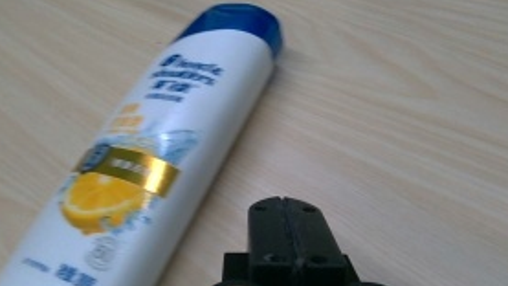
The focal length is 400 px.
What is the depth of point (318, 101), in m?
0.198
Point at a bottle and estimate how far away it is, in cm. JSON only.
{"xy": [81, 274], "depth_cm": 13.4}
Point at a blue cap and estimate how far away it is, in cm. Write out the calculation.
Location: (235, 15)
Edges: (199, 18), (280, 33)
Size in the image = √((280 − 199)² + (33 − 18)²) = 82 px
Real size ≈ 4.0 cm
Distance from the camera = focal length × real size ÷ size in the image = 400 × 4.0 ÷ 82 = 19.5 cm
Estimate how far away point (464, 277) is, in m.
0.145
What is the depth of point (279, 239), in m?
0.087
